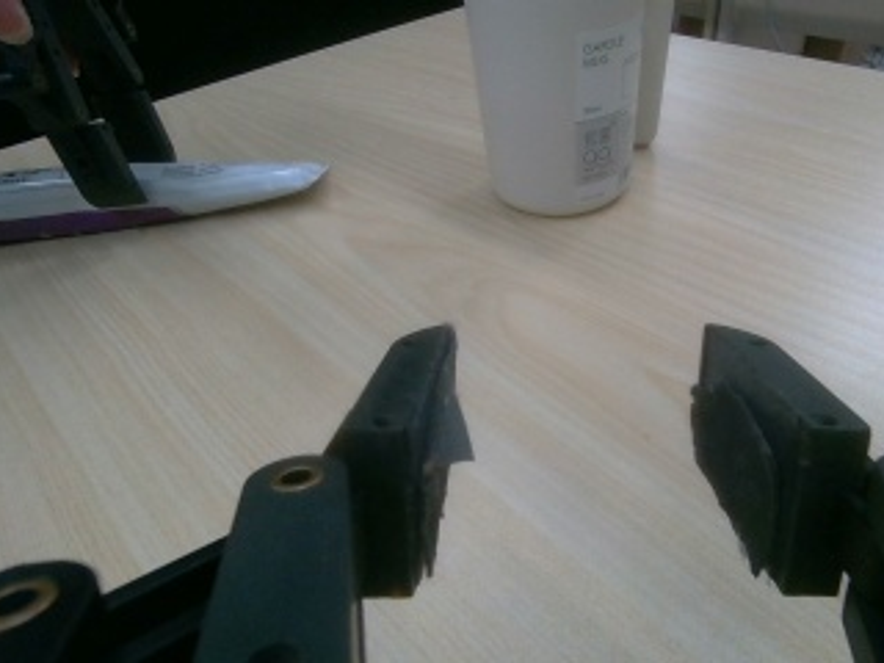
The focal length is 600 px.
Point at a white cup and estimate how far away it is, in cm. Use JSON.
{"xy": [556, 48], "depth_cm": 22.5}
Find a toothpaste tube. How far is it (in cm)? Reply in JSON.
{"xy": [23, 205], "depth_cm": 27.7}
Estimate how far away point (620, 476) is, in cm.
17.3
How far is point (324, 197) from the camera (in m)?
0.309
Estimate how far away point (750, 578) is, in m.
0.149
